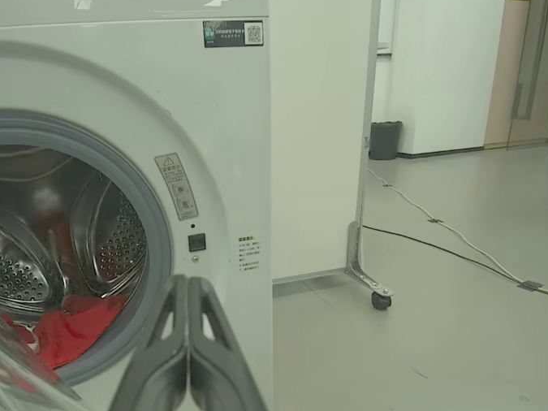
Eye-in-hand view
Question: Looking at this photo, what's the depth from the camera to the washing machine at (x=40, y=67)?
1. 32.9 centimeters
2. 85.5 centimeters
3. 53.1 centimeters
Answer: 1

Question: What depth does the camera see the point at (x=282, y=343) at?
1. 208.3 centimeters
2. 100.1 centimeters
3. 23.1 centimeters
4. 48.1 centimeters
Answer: 2

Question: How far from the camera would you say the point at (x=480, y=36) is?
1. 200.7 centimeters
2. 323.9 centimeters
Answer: 2

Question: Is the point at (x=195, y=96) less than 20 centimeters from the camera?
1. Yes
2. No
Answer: 2

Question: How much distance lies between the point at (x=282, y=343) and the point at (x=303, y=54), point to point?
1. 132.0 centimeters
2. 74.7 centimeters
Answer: 2

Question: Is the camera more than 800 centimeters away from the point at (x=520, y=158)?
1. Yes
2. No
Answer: 2

